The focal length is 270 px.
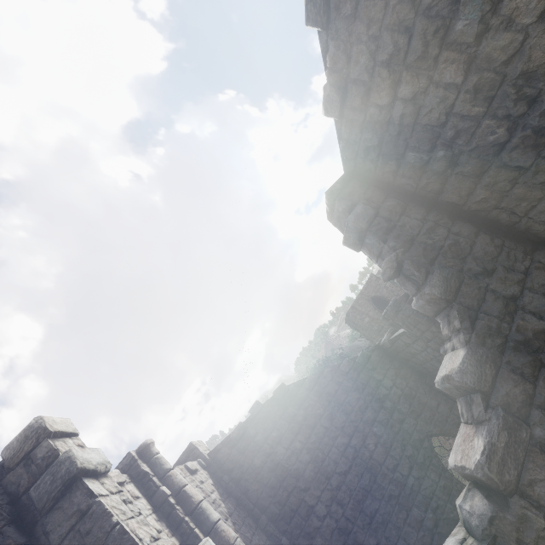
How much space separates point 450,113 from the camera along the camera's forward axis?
4.47 meters

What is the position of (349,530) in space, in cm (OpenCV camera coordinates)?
(286, 957, 1012)

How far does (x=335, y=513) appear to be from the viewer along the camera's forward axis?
34.1 ft

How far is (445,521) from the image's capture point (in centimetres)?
998

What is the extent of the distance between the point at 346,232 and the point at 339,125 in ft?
7.51

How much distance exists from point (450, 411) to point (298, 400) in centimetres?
649

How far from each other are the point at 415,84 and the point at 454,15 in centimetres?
90

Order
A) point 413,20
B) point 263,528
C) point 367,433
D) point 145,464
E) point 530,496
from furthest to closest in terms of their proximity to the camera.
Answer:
point 367,433, point 263,528, point 145,464, point 413,20, point 530,496

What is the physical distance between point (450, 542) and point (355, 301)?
2966cm

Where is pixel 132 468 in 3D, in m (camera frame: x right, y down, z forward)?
(-3.84, 5.38, 7.47)

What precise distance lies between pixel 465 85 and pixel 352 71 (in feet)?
6.05

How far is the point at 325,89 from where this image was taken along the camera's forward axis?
5.36 meters

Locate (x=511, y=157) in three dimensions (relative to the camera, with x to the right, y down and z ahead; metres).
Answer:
(3.86, -1.87, 4.41)

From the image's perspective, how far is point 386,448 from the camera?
36.9ft

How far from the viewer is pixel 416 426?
37.9ft

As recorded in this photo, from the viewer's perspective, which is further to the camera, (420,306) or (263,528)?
(263,528)

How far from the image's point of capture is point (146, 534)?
3.90m

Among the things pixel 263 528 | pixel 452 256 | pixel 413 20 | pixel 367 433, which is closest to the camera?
pixel 413 20

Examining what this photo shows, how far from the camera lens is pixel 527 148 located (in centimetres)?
420

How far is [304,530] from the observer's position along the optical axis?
33.6 ft

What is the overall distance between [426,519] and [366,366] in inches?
221

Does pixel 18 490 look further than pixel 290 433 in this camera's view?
No

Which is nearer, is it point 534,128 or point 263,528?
point 534,128
